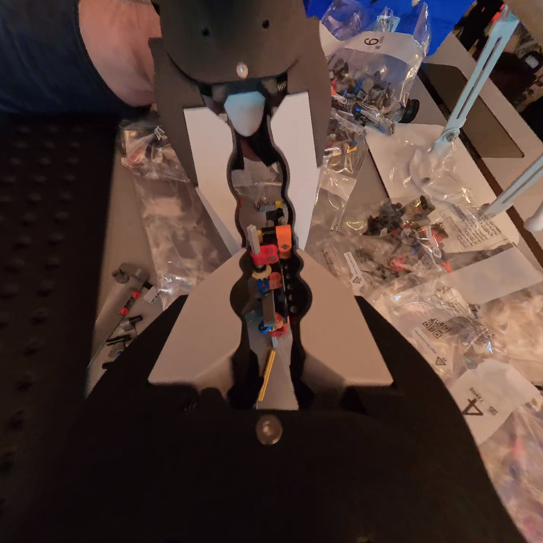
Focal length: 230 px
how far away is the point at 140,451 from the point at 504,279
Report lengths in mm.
331
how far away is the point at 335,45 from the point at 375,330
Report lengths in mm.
481
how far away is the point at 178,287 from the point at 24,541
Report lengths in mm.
179
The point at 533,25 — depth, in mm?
182
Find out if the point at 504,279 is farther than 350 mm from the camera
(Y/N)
N.
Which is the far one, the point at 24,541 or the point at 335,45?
point at 335,45
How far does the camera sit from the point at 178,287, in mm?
209
